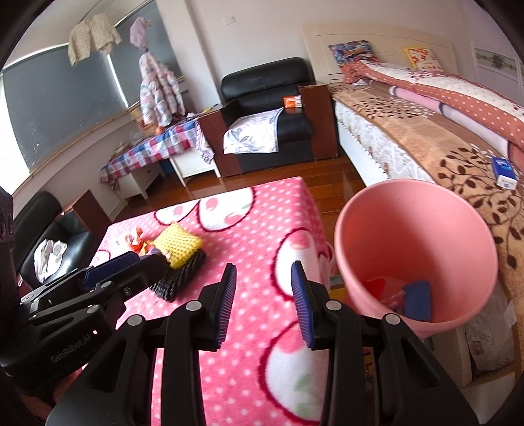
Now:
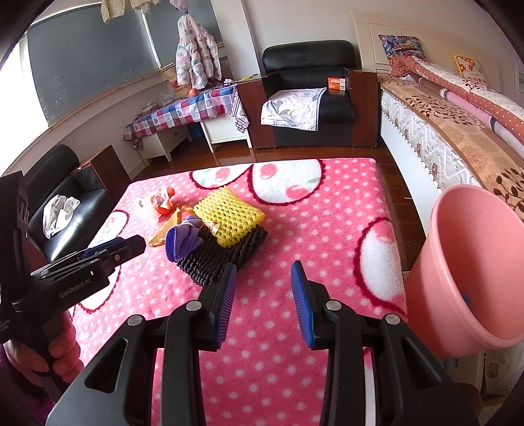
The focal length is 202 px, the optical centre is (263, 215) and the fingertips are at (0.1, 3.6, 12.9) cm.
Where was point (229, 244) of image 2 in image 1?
[178, 266]
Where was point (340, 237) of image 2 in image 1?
[262, 250]
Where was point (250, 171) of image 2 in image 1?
[198, 206]
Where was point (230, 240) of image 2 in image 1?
[179, 262]
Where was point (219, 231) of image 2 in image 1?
[170, 257]
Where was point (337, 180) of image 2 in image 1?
[265, 203]
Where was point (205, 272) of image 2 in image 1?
[164, 288]
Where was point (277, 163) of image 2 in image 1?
[218, 196]
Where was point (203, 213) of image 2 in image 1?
[160, 245]
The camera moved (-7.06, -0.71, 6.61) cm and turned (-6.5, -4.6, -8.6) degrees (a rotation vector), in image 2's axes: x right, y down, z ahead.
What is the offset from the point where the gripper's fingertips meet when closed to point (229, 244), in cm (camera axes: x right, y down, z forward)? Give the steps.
Same point in image 1: (178, 266)
Lens distortion: too large to triangulate
Estimated depth ≈ 21.4 cm
Right of the camera = (x - centre x) · depth / focal length = (229 - 263) · 21.4 / 202 = -3.6 cm
Down from the camera = (y - centre y) · depth / focal length = (244 - 215) · 21.4 / 202 = 3.1 cm
Offset = (right, down, depth) - fingertips = (-3.6, 3.1, 21.4) - (0.1, 3.6, 12.9) = (-3.7, -0.5, 8.5) cm
Between the fingers? no
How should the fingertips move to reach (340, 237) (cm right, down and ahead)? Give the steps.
Same point in image 1: (262, 250)
Lens distortion: too large to triangulate
Estimated depth ≈ 21.4 cm
Right of the camera ≈ 8.6 cm
Down from the camera ≈ 2.5 cm
Offset = (right, down, depth) - fingertips = (8.6, 2.5, 21.4) - (0.1, 3.6, 12.9) = (8.5, -1.1, 8.5) cm
Between the fingers? no
